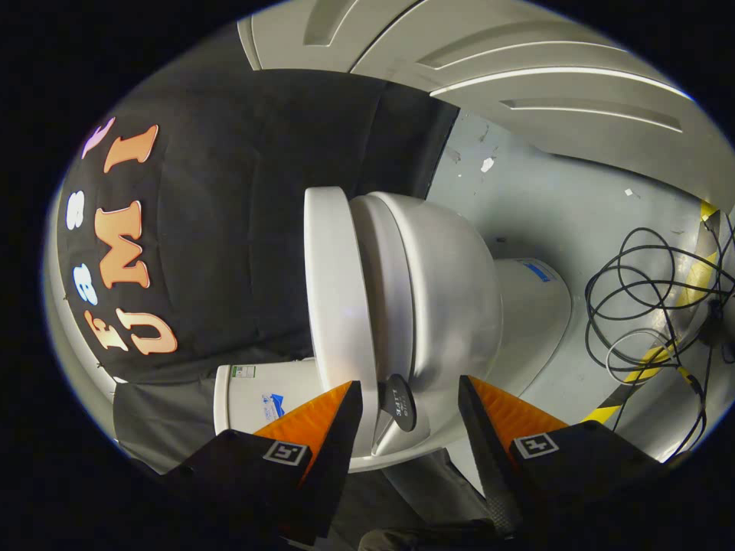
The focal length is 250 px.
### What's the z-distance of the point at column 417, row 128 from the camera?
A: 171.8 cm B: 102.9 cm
B

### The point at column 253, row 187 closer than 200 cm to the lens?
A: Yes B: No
A

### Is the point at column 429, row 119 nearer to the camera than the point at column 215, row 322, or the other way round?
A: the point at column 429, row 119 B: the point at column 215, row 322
A

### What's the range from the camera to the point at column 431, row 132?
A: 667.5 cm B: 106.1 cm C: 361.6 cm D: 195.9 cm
B

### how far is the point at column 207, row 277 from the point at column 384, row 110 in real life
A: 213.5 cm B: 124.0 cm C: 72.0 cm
B

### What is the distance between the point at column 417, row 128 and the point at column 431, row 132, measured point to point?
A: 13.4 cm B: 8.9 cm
B

